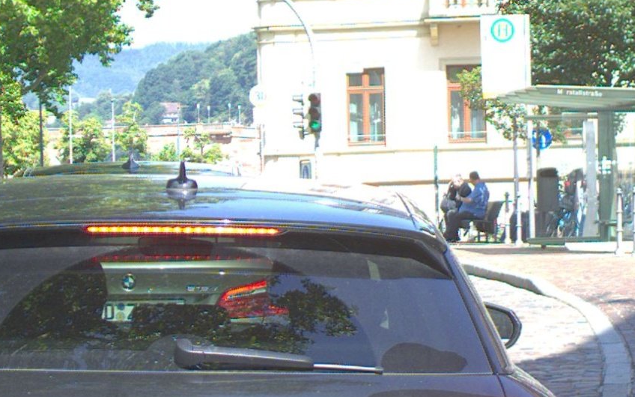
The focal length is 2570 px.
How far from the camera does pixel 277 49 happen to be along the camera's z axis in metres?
69.0

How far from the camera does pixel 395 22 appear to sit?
6891 centimetres

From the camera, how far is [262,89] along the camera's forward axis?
69.1m

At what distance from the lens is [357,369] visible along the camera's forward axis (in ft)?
17.8

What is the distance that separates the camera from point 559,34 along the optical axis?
43.6 metres

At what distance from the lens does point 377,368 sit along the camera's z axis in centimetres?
539

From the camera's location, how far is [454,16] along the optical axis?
67.8m

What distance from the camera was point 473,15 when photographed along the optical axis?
67.8 m

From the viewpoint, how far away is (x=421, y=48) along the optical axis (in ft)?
226
